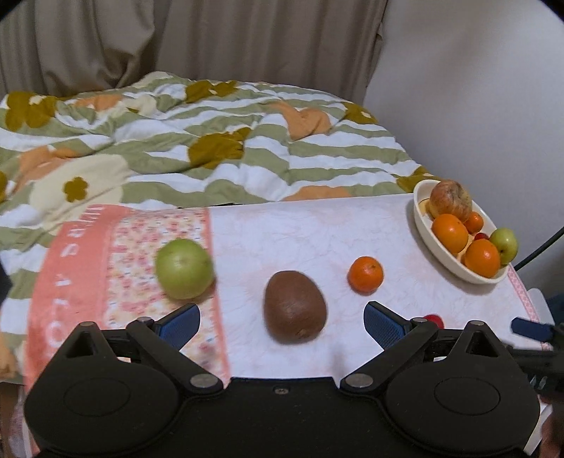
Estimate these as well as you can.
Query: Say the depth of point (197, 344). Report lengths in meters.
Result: 0.20
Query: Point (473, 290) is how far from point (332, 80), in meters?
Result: 1.40
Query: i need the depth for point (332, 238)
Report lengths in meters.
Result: 0.30
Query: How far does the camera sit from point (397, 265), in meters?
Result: 0.30
